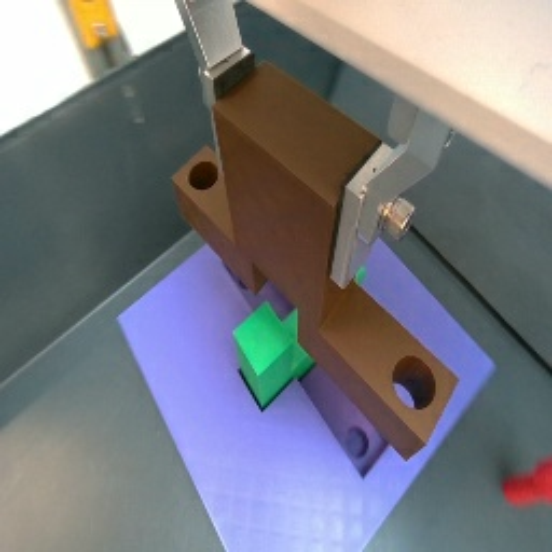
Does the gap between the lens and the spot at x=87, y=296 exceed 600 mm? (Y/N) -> N
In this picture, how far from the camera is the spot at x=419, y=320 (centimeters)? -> About 29.1 cm from the camera.
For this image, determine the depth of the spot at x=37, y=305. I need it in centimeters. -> The spot at x=37, y=305 sits about 32.3 cm away.
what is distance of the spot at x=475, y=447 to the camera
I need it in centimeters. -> Estimated at 30.0 cm.
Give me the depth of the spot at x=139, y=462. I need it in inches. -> Around 11.9 in.
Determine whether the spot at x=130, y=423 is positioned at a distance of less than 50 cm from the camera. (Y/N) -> Y
